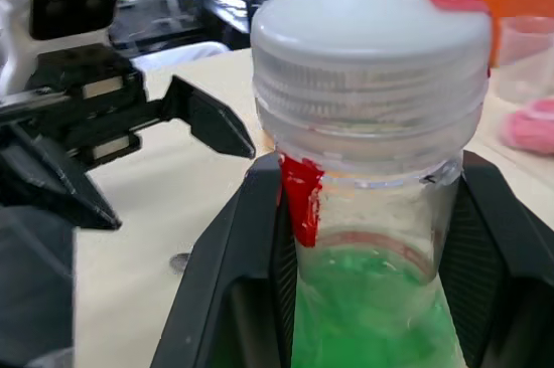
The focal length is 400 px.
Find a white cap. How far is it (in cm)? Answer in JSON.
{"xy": [370, 78], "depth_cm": 5.5}
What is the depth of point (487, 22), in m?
0.062
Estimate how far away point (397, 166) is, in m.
0.061
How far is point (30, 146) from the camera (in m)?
0.150
